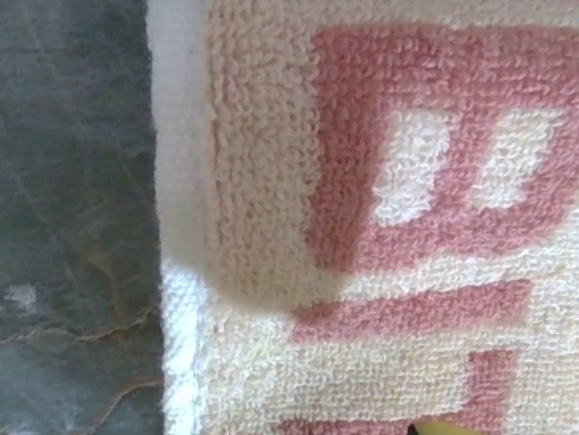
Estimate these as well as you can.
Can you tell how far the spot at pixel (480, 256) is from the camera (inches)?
Around 4 inches.

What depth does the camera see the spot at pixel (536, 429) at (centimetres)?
Depth: 11 centimetres.

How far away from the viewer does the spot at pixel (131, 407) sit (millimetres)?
I'd estimate 120 millimetres.

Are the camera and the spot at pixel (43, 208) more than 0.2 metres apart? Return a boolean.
False

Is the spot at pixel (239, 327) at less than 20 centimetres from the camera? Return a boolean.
True

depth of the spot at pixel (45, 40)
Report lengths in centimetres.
10 centimetres.

